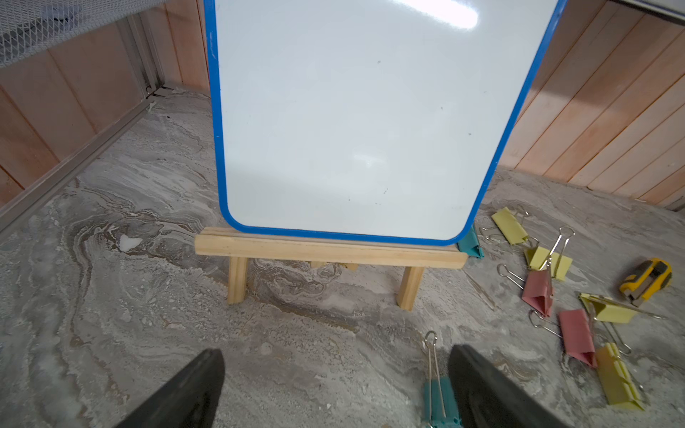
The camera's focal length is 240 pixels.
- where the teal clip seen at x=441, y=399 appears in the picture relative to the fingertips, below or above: below
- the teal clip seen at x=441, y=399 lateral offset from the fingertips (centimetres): right 8.5
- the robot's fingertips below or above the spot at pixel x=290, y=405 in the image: above
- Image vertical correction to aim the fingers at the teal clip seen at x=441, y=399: down
